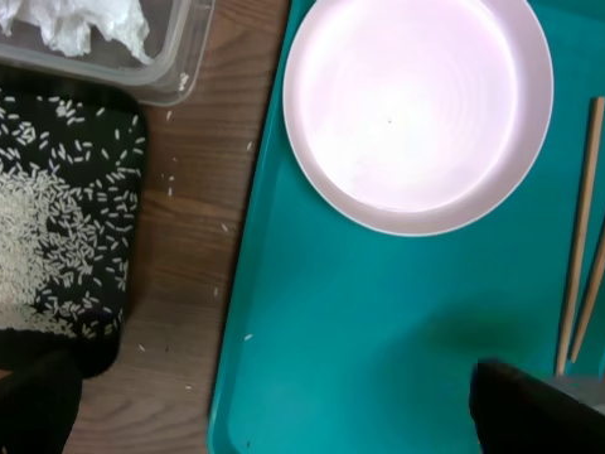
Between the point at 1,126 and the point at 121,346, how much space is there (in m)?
0.174

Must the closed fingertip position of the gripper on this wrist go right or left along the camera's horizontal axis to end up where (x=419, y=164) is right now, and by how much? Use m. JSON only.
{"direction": "right", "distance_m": 0.091}

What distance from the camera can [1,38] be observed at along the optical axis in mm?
255

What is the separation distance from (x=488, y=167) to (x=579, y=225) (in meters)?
0.091

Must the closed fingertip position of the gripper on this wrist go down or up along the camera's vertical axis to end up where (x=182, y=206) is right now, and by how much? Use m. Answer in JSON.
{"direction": "up", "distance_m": 0.049}

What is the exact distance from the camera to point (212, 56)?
0.276 meters

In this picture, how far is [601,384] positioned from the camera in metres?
0.360

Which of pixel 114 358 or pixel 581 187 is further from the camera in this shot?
pixel 581 187

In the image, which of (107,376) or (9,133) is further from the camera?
(107,376)

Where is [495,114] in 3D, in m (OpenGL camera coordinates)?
(0.140, 0.082, -0.305)

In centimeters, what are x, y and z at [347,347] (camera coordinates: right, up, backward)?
(3.4, -9.3, -32.0)

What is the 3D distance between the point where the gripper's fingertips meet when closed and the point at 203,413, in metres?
0.255

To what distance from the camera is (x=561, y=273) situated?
33.6 cm

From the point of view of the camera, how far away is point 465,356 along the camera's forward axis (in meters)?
0.336

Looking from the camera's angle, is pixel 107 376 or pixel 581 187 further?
pixel 581 187

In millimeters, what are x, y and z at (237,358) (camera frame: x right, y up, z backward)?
(-50, -100, -307)

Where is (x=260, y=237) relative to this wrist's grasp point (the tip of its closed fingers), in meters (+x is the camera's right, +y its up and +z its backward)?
(-0.024, 0.026, -0.202)

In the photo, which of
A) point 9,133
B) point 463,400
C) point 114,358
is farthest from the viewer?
point 463,400

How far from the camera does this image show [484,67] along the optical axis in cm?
29.9

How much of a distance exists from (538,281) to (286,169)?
0.220 m

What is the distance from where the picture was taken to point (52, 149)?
267 millimetres

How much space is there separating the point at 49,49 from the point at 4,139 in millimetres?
67

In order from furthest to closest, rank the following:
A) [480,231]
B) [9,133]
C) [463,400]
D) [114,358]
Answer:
[463,400] > [480,231] > [114,358] > [9,133]

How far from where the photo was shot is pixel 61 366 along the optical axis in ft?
0.277

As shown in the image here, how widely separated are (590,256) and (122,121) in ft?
1.210

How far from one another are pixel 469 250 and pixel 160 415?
270 mm

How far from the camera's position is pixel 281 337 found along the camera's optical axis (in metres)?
0.312
